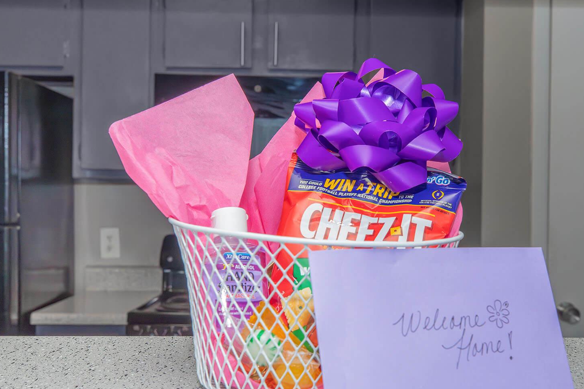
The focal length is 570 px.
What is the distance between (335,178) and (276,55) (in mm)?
1924

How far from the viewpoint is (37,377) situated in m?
0.47

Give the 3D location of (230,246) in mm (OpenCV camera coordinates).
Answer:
(-40, 34, 375)

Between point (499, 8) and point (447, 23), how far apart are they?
0.90 ft

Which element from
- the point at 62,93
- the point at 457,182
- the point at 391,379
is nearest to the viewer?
the point at 391,379

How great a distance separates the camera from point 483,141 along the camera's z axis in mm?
1985

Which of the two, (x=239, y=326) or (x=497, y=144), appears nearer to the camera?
(x=239, y=326)

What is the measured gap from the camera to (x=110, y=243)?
8.21 ft

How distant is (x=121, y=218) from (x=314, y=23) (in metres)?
1.16

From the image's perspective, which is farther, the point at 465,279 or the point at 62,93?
the point at 62,93

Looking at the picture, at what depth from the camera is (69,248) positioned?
2.46 m

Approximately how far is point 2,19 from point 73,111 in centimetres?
42

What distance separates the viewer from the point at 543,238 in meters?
1.98

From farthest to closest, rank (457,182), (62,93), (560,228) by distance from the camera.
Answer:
1. (62,93)
2. (560,228)
3. (457,182)

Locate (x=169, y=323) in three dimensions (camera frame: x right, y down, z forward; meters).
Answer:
(-0.40, 0.42, 1.88)

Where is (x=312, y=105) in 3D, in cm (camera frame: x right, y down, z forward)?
(1, -6, 41)

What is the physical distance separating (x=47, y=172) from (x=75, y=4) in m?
0.66

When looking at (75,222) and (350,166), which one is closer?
(350,166)

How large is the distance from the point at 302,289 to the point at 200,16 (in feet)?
6.79

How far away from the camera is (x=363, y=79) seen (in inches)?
19.1

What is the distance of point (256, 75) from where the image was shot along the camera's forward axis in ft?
7.36

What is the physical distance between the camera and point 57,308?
7.02ft

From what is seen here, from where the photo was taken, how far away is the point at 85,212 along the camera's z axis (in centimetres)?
251
